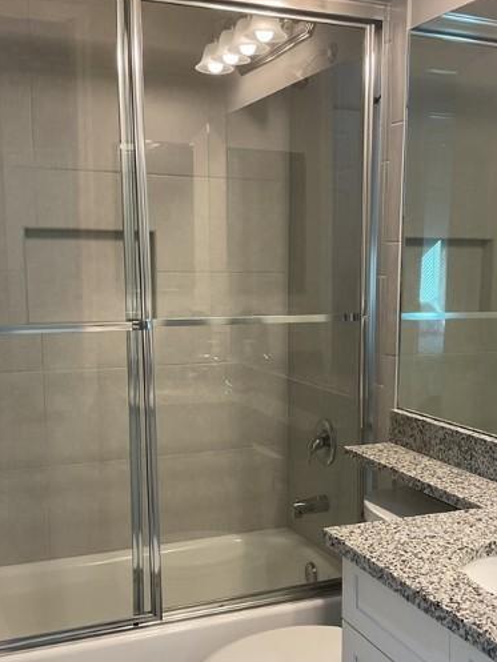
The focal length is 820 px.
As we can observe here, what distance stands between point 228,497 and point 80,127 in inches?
51.8

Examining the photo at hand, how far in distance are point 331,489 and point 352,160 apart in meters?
1.09

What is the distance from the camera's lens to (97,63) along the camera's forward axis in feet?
8.30

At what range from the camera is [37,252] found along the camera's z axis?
275 centimetres

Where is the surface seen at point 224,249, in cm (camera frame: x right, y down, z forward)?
(-8, -26, 272)

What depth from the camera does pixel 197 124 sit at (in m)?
2.64

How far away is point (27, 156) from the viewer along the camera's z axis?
2672 mm

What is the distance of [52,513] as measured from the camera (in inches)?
113

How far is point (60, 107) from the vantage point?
2.64 metres

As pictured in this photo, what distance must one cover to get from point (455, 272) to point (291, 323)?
24.6 inches

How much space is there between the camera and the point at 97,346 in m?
2.74

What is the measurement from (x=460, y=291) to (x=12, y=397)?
1527 mm

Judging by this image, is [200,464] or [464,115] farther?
[200,464]

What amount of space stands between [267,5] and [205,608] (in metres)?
1.76

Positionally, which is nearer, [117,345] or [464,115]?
[464,115]

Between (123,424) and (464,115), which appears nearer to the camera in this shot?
(464,115)

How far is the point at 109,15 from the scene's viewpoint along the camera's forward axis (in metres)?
2.35

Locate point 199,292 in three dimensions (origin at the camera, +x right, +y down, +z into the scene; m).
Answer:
(-0.16, -0.12, 2.65)

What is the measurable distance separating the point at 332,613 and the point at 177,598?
19.1 inches

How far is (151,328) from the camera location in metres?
2.40

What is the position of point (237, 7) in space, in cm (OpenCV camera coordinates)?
(-3, -91, 239)
